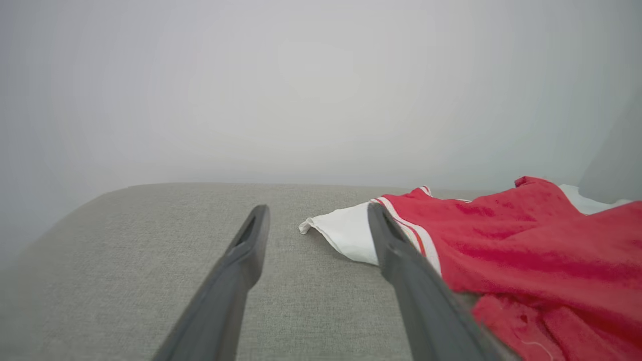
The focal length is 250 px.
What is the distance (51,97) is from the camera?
453 millimetres

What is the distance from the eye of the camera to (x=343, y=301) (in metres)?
0.213

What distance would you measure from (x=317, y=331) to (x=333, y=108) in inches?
15.09

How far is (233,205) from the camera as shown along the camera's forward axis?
33.9 cm

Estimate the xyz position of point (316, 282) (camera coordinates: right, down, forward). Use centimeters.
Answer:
(-0.3, 10.0, 22.9)

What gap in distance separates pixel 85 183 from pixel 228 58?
45.4 cm

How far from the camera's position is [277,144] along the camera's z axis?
51.5 cm

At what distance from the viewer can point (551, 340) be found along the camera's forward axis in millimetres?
176

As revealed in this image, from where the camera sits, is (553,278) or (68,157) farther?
(68,157)

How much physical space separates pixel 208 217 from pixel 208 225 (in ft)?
0.052

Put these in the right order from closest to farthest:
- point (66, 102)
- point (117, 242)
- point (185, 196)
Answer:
point (117, 242)
point (185, 196)
point (66, 102)

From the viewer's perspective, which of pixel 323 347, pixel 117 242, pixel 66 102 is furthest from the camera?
pixel 66 102

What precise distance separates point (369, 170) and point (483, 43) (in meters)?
0.311

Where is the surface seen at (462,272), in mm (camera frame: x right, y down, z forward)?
(126, 87, 216)

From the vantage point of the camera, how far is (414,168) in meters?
0.553

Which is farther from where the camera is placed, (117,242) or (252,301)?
(117,242)

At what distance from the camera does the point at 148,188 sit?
0.389 m

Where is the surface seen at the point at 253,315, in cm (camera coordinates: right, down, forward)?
(-5.4, 11.6, 20.3)

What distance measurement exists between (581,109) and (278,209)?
2.161ft

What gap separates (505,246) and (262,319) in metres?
0.236

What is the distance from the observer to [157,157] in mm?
521

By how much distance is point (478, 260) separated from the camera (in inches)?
9.26

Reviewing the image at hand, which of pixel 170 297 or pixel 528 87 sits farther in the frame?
pixel 528 87
